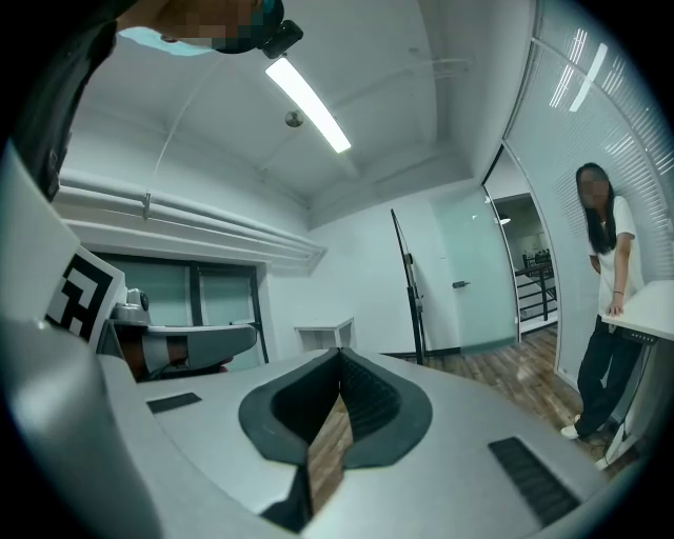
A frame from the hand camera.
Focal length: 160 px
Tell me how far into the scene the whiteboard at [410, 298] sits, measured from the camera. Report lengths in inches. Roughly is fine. 39
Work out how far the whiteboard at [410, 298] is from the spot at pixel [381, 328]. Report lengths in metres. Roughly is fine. 1.60
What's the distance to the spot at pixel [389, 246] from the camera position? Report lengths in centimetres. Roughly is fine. 242
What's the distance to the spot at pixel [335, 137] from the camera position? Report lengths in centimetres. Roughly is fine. 148
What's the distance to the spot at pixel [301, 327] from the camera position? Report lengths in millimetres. 2372
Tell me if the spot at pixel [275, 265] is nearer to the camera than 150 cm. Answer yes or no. No.
